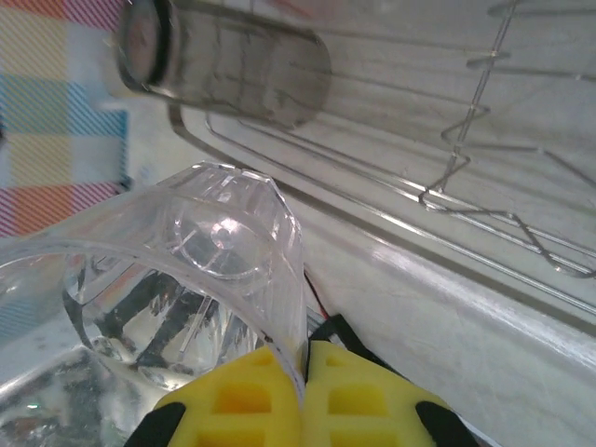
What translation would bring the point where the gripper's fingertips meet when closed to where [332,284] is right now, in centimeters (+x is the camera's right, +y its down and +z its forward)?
(3.7, 2.3, 26.2)

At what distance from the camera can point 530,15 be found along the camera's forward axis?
217 millimetres

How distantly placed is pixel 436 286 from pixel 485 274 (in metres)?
0.038

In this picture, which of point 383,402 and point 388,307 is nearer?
point 383,402

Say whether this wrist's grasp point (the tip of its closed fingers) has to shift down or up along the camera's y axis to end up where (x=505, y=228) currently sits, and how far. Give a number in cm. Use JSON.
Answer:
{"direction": "up", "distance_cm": 3.2}

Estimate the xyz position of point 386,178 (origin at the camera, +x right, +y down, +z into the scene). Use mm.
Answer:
(76, -38, 298)

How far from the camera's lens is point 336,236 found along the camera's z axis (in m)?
0.343

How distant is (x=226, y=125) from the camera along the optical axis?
0.435 m

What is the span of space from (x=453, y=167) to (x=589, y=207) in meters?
0.083

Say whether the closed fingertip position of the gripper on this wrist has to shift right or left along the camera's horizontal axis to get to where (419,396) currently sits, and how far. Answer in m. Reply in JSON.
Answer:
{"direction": "right", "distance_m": 0.021}

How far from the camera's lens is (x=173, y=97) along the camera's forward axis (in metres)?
0.243

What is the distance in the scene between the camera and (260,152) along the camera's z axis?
1.314 ft

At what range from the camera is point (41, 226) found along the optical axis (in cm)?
63.5

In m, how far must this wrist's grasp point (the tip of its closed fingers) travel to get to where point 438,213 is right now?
0.214

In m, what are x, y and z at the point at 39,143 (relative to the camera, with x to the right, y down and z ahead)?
(-0.412, -0.131, 0.588)

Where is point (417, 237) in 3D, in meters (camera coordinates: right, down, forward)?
(0.097, 0.010, 0.287)

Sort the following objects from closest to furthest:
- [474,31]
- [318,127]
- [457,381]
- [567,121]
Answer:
[567,121] → [474,31] → [457,381] → [318,127]

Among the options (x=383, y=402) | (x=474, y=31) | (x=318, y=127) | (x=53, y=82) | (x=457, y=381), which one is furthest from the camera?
(x=53, y=82)

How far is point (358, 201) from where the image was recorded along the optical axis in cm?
32.1

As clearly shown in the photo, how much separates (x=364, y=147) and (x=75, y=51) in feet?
1.743

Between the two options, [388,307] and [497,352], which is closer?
[497,352]

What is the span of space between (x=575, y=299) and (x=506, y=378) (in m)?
0.075

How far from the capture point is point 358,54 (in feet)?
0.986

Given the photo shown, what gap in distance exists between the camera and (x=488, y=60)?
0.772ft

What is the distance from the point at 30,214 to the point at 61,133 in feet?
0.487

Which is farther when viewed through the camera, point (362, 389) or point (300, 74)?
point (300, 74)

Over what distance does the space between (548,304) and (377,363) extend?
0.149 m
